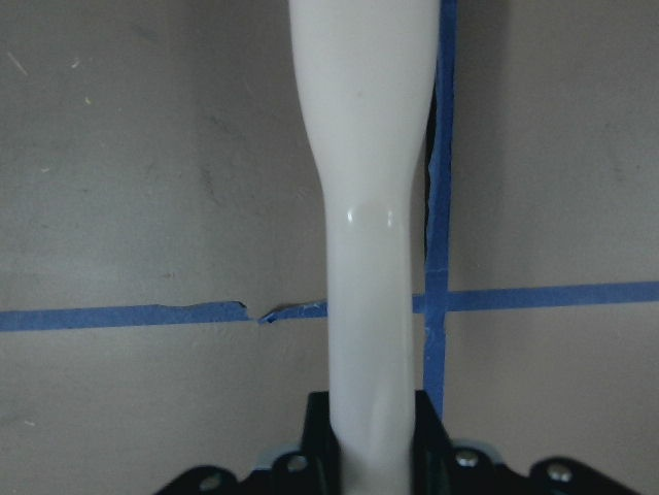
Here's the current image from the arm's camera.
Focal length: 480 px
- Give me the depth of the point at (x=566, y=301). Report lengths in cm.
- Around 21.0cm
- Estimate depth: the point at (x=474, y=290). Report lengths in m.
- Around 0.208m
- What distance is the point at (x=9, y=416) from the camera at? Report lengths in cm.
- Around 23.1cm
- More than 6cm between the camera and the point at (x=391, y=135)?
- Yes
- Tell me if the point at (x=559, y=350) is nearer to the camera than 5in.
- No
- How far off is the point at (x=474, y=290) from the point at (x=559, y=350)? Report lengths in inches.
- Around 2.1in
